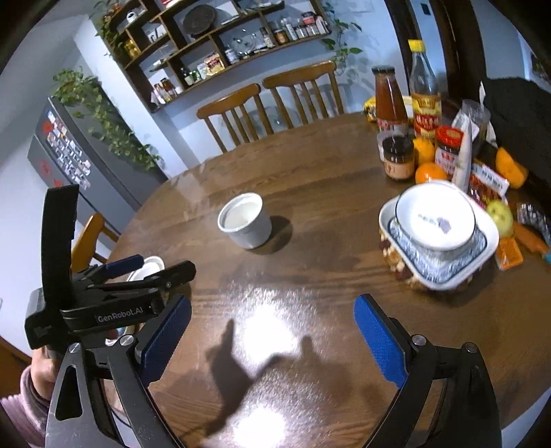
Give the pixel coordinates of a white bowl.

(245, 228)

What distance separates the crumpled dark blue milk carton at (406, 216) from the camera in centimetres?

I can't tell, because I don't see any crumpled dark blue milk carton.

